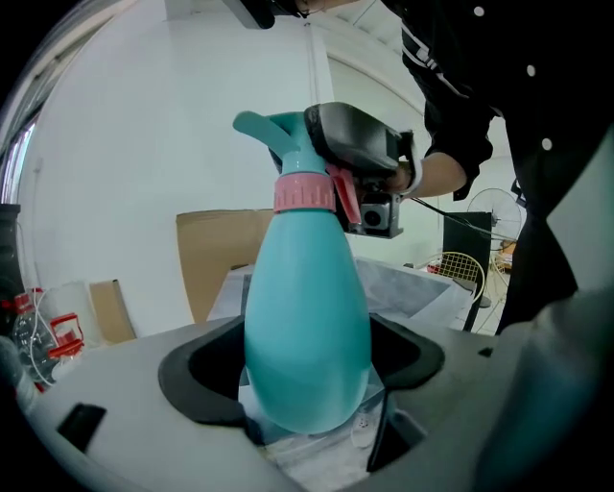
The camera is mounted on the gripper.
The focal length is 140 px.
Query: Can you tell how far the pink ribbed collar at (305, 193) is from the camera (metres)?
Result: The pink ribbed collar at (305, 193) sits about 0.081 metres away.
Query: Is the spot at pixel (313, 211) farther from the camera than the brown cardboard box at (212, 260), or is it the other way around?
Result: Farther: the brown cardboard box at (212, 260)
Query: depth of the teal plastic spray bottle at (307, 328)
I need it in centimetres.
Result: Estimated at 6.3 centimetres.
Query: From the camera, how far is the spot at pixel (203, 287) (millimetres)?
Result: I'd say 482 millimetres.
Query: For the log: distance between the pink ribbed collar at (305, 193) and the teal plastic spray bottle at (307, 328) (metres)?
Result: They're about 0.071 metres apart.
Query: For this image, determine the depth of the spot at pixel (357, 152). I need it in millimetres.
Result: Maybe 66 millimetres.
